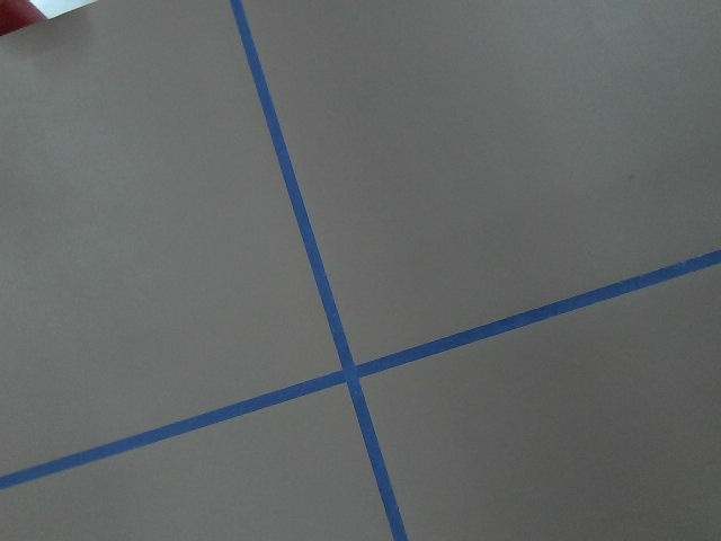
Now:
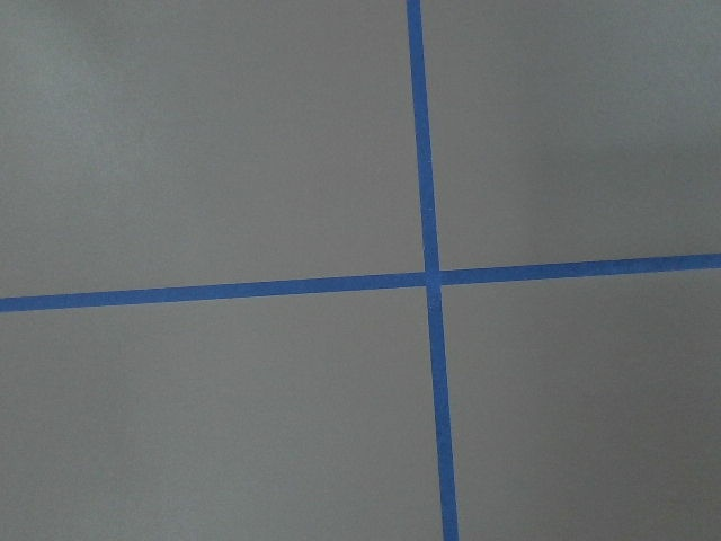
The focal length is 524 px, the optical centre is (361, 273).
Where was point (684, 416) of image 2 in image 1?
[592, 442]
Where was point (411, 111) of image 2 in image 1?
[300, 234]
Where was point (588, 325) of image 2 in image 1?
[491, 382]
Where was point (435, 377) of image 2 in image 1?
[372, 461]
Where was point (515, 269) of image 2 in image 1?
[418, 349]
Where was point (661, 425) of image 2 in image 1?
[575, 455]
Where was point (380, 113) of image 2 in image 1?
[274, 242]
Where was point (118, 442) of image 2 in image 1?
out of view
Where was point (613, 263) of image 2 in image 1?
[499, 323]
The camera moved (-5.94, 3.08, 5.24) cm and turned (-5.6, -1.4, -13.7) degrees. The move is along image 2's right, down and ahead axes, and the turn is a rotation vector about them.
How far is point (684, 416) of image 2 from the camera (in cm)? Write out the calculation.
Same point in image 1: (592, 442)
Lens distortion: small
Corrected for the turn = (592, 442) rotated by (5.6, 1.4, 13.7) degrees = (560, 439)
Disparity in x = 560 − 684 = -124 px
Pixels from centre = 560 − 361 = 199 px
Depth = (focal length × move right − pixels from centre × move ahead) / disparity = (524 × (-5.94) − 199 × 5.24) / (-124) = (-3112.56 − 1042.76) / (-124) = -4155.32 / (-124) = 33.5 cm
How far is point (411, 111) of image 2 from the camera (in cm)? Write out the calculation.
Same point in image 1: (300, 234)
Lens distortion: small
Corrected for the turn = (300, 234) rotated by (5.6, 1.4, 13.7) degrees = (329, 171)
Disparity in x = 329 − 411 = -82 px
Pixels from centre = 329 − 361 = -32 px
Depth = (focal length × move right − pixels from centre × move ahead) / disparity = (524 × (-5.94) − (-32) × 5.24) / (-82) = (-3112.56 − (-167.68)) / (-82) = -2944.88 / (-82) = 35.9 cm
